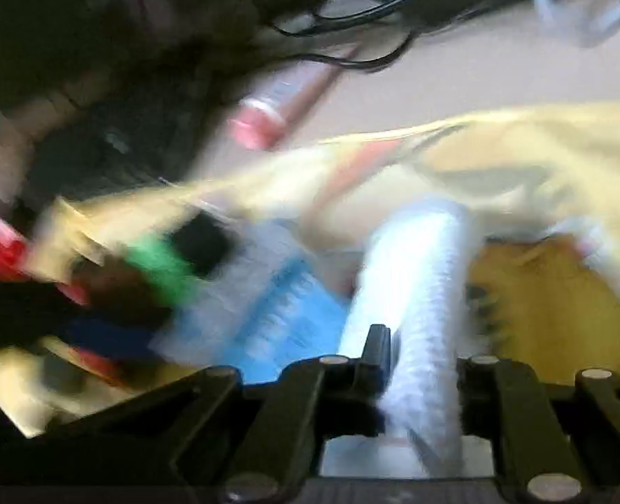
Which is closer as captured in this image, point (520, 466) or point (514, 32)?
point (520, 466)

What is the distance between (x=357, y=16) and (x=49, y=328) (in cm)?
32.6

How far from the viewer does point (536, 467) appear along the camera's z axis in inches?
2.24

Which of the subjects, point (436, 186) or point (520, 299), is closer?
point (520, 299)

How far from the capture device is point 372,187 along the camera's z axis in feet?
0.924

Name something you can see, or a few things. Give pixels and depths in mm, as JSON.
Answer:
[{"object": "white foam block", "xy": [429, 283], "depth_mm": 133}]

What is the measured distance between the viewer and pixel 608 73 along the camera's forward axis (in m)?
0.240

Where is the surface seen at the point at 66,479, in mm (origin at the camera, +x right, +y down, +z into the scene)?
(-32, 29, 57)

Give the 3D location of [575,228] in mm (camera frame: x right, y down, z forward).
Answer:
(112, -9, 199)

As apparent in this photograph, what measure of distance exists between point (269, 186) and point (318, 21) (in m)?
0.178

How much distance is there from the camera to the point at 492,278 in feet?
0.687

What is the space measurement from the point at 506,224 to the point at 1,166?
104.9 centimetres

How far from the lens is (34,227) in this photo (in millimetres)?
574

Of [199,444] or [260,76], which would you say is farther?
[260,76]

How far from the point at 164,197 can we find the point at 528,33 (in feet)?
0.992

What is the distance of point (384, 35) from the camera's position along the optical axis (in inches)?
14.91

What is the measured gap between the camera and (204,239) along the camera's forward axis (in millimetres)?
297

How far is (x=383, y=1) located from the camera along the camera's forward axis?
36.9 centimetres
